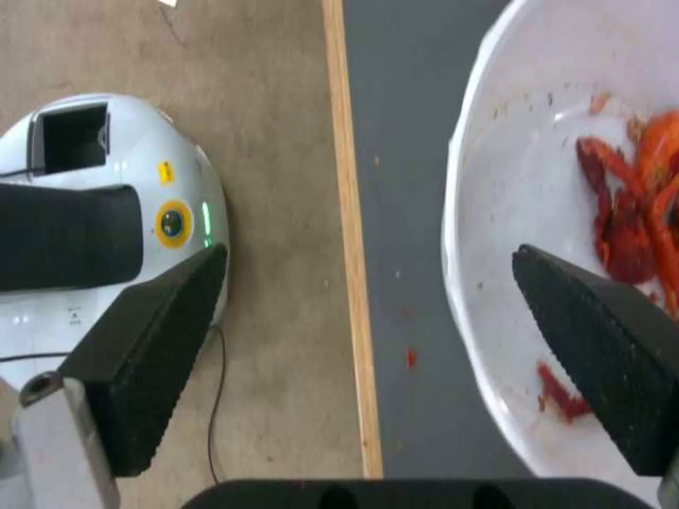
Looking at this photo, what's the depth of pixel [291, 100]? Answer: 110.3 centimeters
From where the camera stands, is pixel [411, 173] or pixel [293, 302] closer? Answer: Pixel [411, 173]
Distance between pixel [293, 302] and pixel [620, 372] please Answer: 103.2 centimeters
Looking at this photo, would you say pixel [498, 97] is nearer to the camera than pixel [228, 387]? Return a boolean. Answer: True
